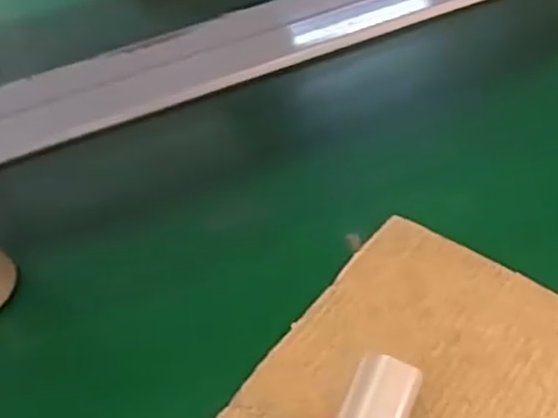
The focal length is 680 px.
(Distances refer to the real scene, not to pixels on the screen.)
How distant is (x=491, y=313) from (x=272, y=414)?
0.478 feet

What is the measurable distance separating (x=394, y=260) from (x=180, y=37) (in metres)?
0.293

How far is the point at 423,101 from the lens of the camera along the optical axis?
24.03 inches

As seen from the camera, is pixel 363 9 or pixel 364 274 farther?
pixel 363 9

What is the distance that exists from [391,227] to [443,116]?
197 mm

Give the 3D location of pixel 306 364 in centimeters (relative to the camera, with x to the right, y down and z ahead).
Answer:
(1.8, 9.4, 40.5)

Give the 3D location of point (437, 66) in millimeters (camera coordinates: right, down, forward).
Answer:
(145, -129, 606)

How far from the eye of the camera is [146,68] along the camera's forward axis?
609mm

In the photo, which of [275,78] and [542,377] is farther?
[275,78]

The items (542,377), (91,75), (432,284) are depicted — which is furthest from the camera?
(91,75)

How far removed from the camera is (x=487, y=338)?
1.285 ft

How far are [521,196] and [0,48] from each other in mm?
672

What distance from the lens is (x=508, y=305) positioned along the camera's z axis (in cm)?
40.3

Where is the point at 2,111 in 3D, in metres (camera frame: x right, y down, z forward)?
(-0.217, -0.077, 0.594)

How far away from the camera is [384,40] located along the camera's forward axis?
61.6 centimetres

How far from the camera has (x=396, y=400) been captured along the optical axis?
0.308m

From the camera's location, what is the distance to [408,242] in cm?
44.3

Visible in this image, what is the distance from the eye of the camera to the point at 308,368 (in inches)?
15.88

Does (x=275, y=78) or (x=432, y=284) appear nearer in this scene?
(x=432, y=284)

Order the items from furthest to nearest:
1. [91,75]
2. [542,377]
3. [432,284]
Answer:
[91,75] > [432,284] > [542,377]

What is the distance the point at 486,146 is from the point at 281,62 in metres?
0.199

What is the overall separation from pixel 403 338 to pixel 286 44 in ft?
1.048

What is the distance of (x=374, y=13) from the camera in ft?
2.034
